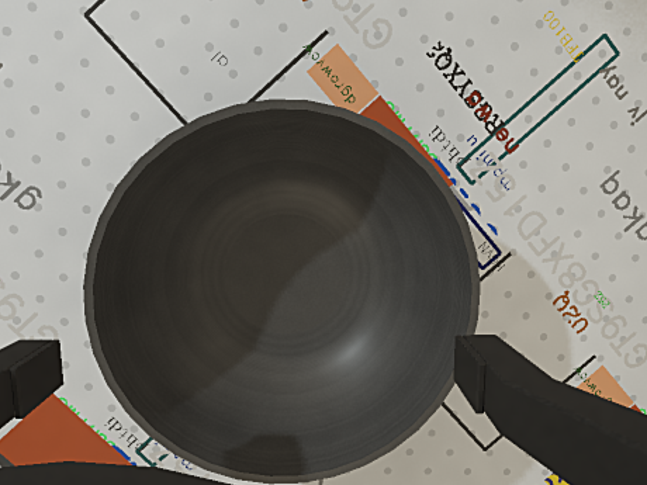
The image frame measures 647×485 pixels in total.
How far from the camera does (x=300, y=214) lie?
0.206m

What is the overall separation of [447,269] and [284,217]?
0.228 feet

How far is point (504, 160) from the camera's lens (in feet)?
0.703

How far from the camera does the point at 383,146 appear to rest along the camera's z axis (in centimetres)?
16.8

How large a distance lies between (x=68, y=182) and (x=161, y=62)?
6.1cm

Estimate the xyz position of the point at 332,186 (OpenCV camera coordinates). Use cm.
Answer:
(0.4, -2.3, 19.9)

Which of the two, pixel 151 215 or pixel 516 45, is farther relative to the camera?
pixel 516 45

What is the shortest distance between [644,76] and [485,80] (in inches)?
2.76

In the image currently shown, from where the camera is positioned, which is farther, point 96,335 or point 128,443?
point 128,443

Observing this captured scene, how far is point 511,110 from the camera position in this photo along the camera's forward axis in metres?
0.211

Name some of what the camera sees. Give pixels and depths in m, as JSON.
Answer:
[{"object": "bowl", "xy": [280, 291], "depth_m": 0.210}]

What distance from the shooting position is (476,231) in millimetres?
218

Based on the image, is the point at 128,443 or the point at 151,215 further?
the point at 128,443

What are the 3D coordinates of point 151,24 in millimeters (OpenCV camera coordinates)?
(-68, -86, 195)

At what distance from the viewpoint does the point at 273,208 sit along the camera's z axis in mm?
205

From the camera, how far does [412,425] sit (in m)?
0.175

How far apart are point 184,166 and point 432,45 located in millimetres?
113

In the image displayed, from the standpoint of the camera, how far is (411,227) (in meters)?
0.191
